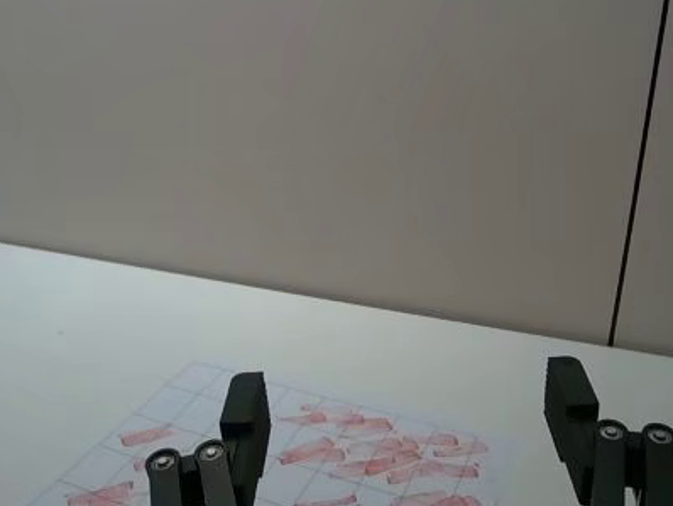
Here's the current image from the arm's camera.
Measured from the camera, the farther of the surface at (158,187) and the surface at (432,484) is the surface at (158,187).
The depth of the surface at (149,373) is 0.601 m.
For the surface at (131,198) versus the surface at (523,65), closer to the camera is the surface at (523,65).
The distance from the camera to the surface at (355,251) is 0.682 m.
